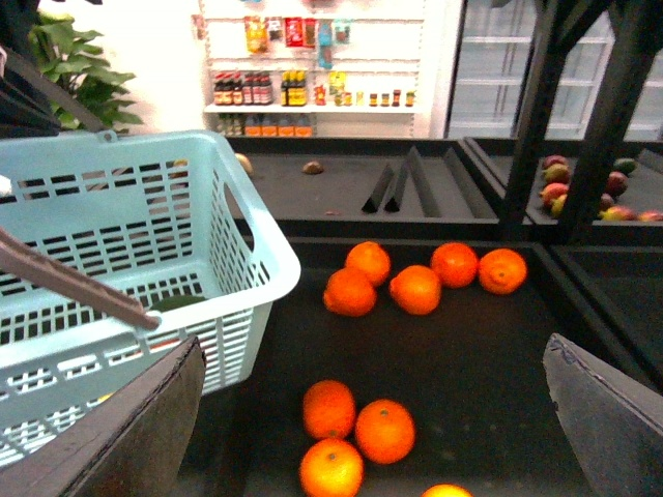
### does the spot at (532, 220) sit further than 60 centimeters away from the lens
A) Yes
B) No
A

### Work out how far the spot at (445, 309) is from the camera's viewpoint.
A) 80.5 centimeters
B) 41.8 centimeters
A

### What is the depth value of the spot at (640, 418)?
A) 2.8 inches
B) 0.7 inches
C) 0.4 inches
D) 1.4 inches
A

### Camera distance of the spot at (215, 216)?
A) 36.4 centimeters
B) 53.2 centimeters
B

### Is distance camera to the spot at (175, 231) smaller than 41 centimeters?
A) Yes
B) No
B

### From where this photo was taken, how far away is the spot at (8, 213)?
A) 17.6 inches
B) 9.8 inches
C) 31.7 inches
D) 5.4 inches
A

